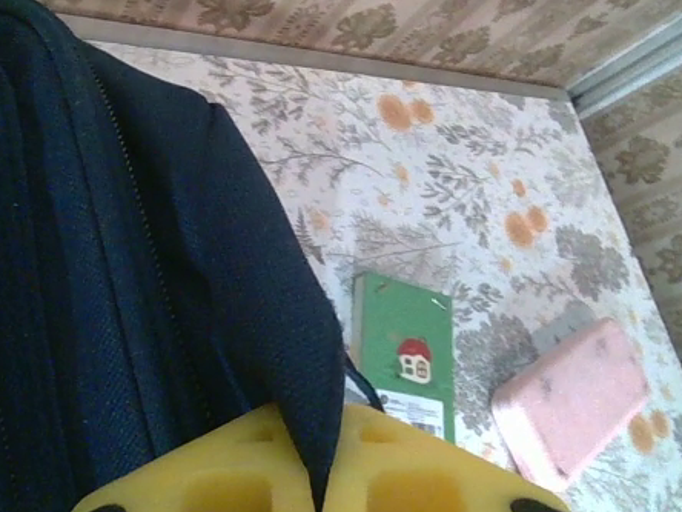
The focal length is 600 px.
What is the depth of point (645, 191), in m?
0.795
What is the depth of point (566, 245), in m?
0.659
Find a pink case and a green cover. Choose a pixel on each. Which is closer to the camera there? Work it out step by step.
Pink case: at (572, 400), depth ≈ 51.9 cm
Green cover: at (401, 322), depth ≈ 46.7 cm
Comparison: 46.7 < 51.9
Closer: green cover
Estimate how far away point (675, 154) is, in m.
0.762
